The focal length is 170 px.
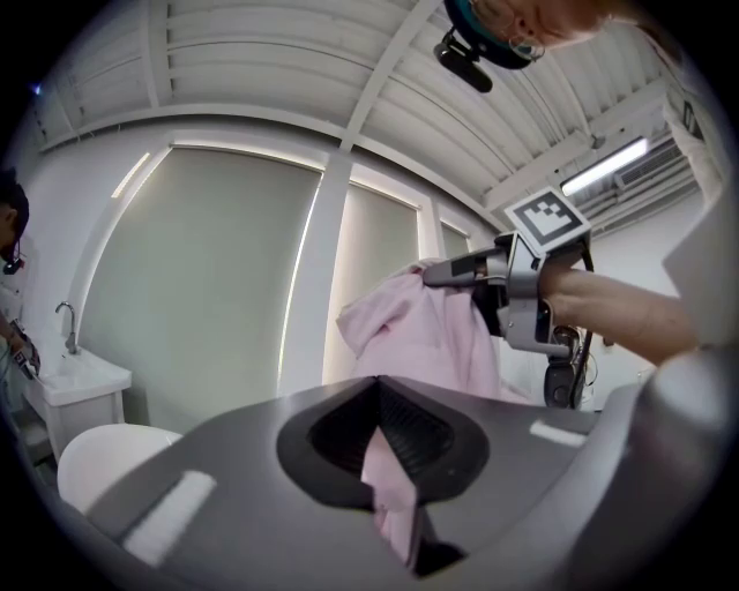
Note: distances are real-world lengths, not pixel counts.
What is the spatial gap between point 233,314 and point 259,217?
620mm

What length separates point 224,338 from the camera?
27.89 inches

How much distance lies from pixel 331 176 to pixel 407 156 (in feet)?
2.162

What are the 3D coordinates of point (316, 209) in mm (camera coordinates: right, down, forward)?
(-356, -520, 1006)

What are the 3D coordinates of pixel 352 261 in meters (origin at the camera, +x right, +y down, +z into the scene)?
(-0.143, -0.212, 1.181)

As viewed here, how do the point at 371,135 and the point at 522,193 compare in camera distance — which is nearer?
the point at 371,135

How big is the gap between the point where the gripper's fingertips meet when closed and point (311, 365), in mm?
781

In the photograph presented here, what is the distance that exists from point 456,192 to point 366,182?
3.006 feet

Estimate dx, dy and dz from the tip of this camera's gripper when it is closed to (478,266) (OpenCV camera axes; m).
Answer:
(0.102, -0.081, 0.056)

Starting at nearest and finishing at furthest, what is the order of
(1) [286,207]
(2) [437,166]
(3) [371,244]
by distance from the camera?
(1) [286,207] → (3) [371,244] → (2) [437,166]

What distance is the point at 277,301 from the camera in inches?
35.06

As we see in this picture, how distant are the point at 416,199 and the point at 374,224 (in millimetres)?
568

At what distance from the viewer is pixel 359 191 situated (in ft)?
4.499

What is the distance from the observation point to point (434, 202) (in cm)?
153.4

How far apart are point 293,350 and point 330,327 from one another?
0.938 feet

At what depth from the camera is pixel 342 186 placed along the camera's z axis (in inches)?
45.03

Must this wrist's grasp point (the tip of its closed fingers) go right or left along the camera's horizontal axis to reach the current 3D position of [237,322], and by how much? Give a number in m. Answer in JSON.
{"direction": "left", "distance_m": 0.713}

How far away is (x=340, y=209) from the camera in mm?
1082

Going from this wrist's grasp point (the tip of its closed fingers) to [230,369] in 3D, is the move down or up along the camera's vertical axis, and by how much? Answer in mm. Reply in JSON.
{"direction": "down", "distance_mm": 337}

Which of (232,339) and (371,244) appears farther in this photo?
(371,244)

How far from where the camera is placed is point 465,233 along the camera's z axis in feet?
6.368

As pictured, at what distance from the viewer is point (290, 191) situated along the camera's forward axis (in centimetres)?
108.3

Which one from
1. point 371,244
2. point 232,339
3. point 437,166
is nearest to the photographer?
point 232,339

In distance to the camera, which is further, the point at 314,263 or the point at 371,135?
the point at 371,135

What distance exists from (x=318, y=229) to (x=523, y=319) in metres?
1.046

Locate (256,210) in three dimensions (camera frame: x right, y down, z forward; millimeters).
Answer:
(-754, -528, 943)

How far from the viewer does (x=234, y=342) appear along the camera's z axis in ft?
2.397
